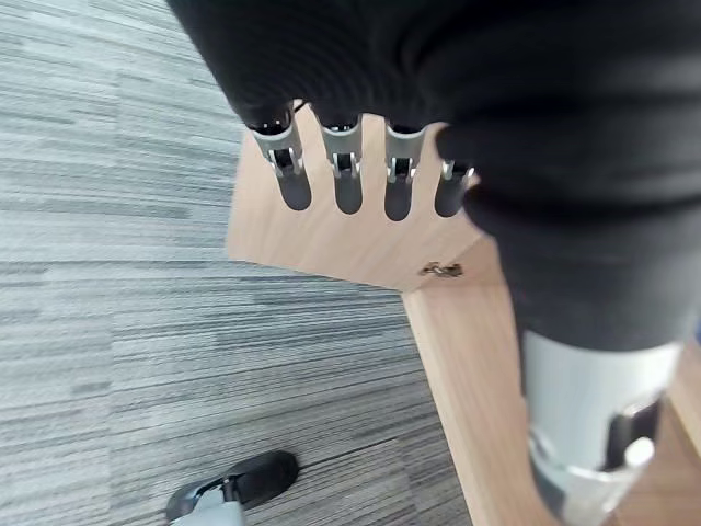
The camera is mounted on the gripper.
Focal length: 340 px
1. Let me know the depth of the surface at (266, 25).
The distance between the lens and the surface at (266, 25) is 6.2 centimetres.
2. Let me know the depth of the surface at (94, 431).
The distance between the lens and the surface at (94, 431) is 43.8 centimetres.
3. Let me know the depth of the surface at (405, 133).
The distance between the lens and the surface at (405, 133) is 13.4 centimetres.
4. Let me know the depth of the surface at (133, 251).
The distance between the lens and the surface at (133, 251) is 55.8 centimetres.
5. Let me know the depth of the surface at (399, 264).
The distance between the lens and the surface at (399, 264) is 63.6 centimetres.
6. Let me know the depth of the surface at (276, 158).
The distance between the lens and the surface at (276, 158) is 14.2 centimetres.
